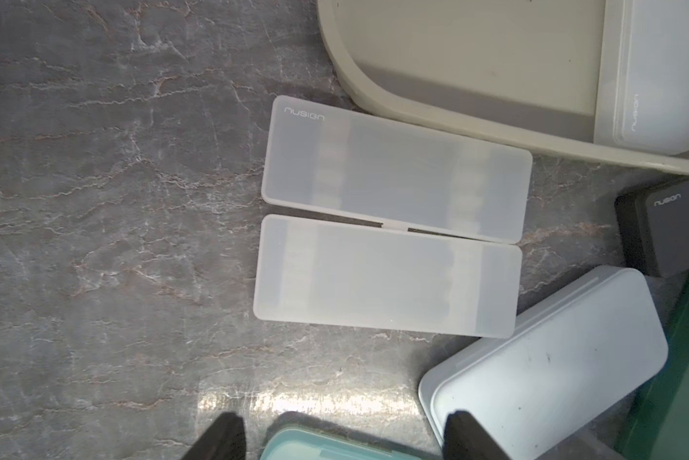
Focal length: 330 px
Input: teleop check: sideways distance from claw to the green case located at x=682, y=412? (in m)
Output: Right by 0.290 m
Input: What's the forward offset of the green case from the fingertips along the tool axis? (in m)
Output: Approx. 0.122 m
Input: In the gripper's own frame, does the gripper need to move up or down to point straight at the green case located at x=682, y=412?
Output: Down
